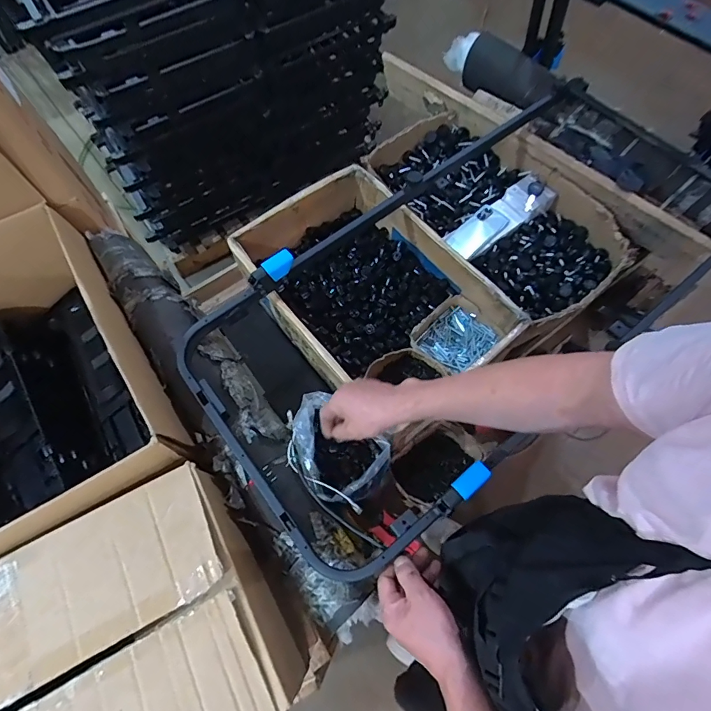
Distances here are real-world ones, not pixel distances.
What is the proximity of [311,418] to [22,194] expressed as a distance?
65.5 centimetres

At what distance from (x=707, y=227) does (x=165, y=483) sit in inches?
42.40

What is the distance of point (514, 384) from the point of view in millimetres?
504

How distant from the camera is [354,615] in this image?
60.0 centimetres

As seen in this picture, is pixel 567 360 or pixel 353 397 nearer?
pixel 567 360

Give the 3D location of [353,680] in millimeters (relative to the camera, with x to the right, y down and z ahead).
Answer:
(-5, 948, 1234)

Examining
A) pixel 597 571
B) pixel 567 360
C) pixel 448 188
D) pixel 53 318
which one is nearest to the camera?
pixel 597 571

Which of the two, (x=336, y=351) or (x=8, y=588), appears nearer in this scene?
(x=8, y=588)

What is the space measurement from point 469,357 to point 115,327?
65.8 cm

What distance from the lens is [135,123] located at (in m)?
1.30

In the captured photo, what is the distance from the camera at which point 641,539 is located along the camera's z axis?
29.7 cm

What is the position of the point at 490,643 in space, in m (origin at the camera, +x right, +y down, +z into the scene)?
(0.142, 0.302, 0.445)

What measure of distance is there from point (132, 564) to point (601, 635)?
0.55 metres

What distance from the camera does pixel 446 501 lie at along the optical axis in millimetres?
572

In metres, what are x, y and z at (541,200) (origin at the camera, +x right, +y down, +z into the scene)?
(0.418, -0.348, 0.948)

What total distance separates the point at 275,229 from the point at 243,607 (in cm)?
70.6

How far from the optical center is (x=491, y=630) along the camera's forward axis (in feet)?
1.48

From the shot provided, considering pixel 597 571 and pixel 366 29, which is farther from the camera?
pixel 366 29

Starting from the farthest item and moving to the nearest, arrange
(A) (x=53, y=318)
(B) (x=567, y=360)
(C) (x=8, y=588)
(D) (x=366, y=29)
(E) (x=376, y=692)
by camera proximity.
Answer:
1. (D) (x=366, y=29)
2. (E) (x=376, y=692)
3. (A) (x=53, y=318)
4. (C) (x=8, y=588)
5. (B) (x=567, y=360)

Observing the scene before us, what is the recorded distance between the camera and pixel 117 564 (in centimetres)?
56.4

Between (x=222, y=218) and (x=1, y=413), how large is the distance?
1.24m

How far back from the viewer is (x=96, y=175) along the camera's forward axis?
2124mm

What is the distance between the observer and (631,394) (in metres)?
0.36
